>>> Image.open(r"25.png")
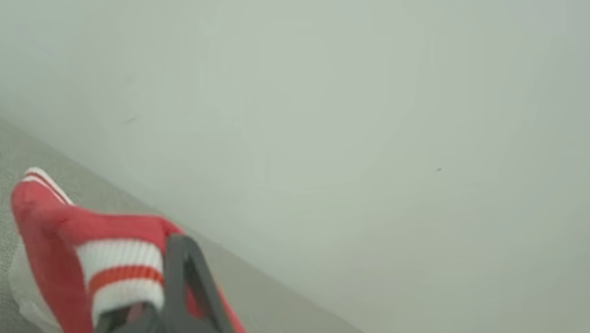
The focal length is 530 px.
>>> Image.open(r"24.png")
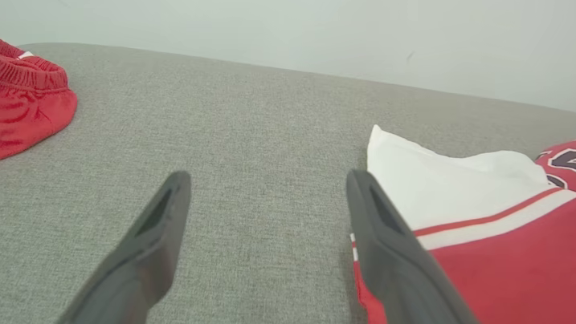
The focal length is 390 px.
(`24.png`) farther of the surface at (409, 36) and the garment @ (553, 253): the surface at (409, 36)
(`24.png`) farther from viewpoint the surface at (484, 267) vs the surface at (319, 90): the surface at (319, 90)
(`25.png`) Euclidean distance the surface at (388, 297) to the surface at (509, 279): 0.206m
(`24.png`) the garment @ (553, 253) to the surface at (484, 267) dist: 0.044m
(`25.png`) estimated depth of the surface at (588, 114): 0.789m
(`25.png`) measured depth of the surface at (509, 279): 0.949m
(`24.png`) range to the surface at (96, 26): 0.634m
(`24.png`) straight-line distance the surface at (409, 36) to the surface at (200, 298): 0.596m
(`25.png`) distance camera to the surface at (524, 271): 0.946m
